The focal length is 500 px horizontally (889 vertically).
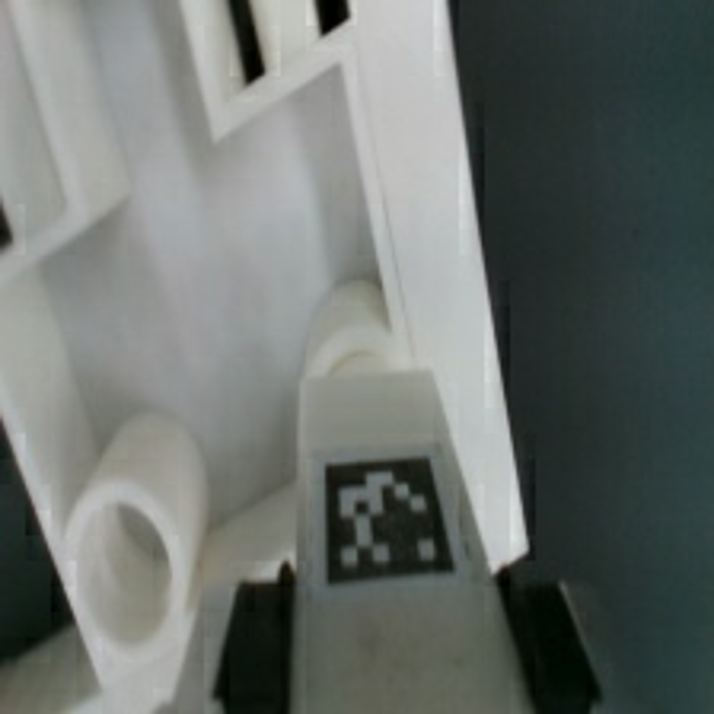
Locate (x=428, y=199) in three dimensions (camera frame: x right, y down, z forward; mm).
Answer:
(16, -21, 123)

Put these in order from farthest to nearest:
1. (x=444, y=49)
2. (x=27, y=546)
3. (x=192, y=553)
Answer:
(x=27, y=546) → (x=192, y=553) → (x=444, y=49)

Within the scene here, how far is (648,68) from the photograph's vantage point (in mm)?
145

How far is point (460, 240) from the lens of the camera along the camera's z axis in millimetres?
125

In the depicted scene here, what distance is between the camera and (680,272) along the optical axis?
15.7 centimetres

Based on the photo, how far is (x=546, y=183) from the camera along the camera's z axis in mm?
151

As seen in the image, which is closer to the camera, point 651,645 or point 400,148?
point 400,148

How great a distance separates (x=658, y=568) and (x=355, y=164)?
0.435 ft

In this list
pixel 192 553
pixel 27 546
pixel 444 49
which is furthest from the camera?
pixel 27 546

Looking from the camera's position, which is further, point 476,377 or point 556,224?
point 556,224

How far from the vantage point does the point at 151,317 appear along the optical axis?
15.3 cm

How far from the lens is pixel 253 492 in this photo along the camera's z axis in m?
0.165

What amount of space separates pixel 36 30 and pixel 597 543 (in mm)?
184

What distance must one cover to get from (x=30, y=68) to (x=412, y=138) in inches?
3.46

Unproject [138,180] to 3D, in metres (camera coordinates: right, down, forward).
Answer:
(-0.064, -0.028, 0.145)

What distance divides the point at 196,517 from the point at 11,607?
0.245 ft

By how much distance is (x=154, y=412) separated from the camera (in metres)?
0.158

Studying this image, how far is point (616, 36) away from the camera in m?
0.143

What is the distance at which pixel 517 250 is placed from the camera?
0.506ft

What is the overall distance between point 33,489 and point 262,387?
0.062m

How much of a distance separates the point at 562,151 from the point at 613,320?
0.036 m

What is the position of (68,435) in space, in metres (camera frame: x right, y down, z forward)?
(-0.085, 0.014, 0.147)

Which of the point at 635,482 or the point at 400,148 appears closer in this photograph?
the point at 400,148
